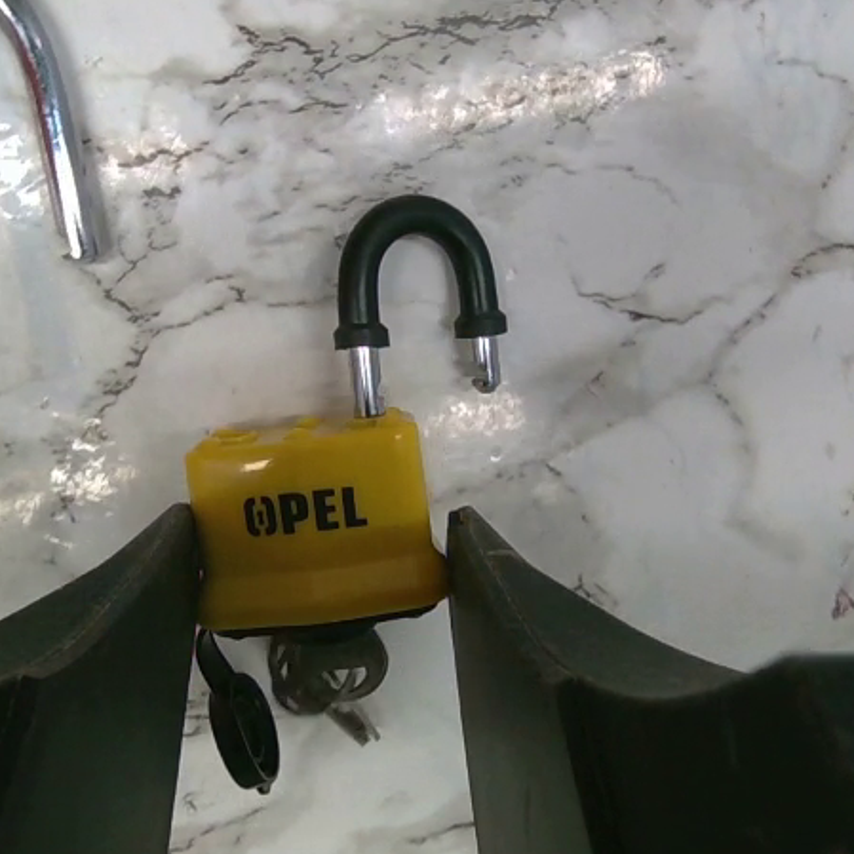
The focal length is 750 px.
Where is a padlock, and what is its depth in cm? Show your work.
Location: (312, 506)
Edge pixels: (291, 627), (398, 199)
Apparent size = √((398 − 291)² + (627 − 199)²) = 441 px
Actual size ≈ 8.1 cm
Distance = focal length × actual size ÷ apparent size = 750 × 8.1 ÷ 441 = 13.8 cm
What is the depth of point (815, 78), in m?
0.15
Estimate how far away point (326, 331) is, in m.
0.15
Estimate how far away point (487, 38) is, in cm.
14.3
